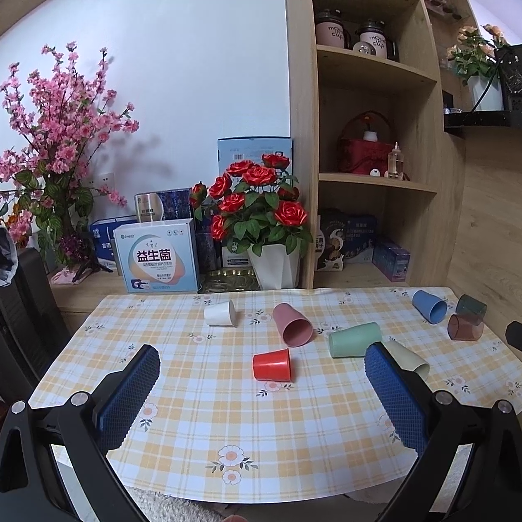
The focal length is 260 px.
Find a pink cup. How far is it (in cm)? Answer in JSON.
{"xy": [286, 313], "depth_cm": 57.0}
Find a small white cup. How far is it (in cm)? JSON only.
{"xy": [219, 313], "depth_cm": 60.2}
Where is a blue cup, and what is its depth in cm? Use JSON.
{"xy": [431, 306], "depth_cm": 57.5}
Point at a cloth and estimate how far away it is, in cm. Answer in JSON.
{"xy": [212, 432], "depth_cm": 35.1}
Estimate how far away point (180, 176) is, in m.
0.958
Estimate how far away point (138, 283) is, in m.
0.827
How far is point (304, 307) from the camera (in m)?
0.699
